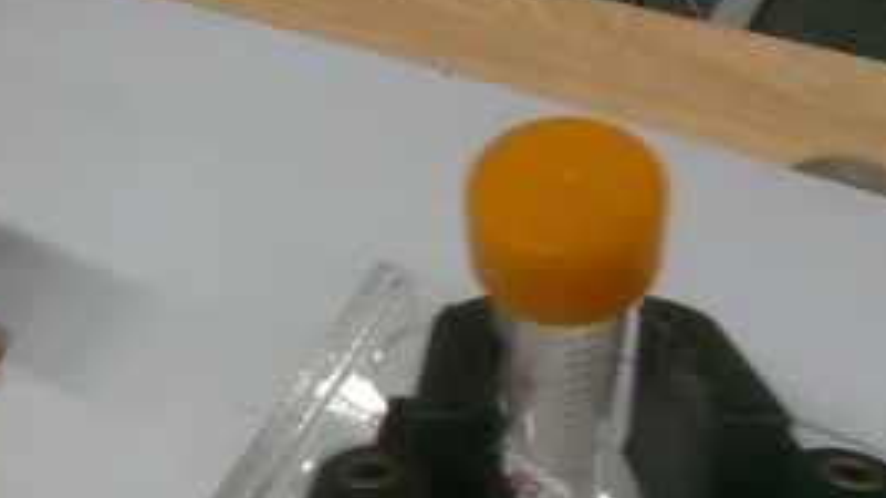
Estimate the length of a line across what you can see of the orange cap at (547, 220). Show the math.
True span ≈ 1.9 cm
Edges: (469, 220), (662, 220)
Apparent span = 662 - 469 = 193 px
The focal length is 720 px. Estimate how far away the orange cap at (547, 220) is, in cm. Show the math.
Distance from the camera = focal length × true span / apparent span = 720 × 1.9 / 193 = 7.1 cm
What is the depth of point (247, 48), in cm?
29.0
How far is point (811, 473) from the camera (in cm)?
6.9
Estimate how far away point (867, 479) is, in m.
0.07
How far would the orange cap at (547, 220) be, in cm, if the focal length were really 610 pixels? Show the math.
Distance from the camera = focal length × true span / apparent span = 610 × 1.9 / 193 = 6.0 cm
